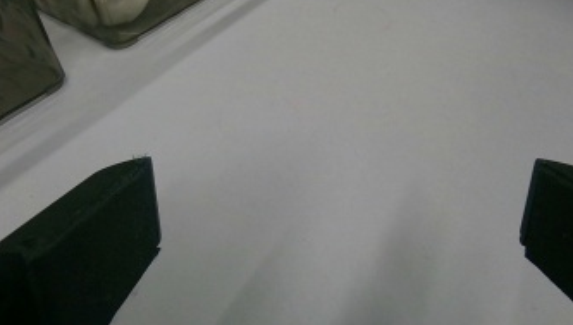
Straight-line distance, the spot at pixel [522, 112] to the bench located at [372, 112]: 8.7 cm.
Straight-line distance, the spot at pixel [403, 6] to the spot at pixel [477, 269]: 19.8 cm.
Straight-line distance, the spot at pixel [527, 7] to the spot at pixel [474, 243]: 23.1 cm.
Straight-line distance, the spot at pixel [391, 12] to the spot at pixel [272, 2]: 8.4 cm.
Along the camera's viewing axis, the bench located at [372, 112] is 19.2 cm out.
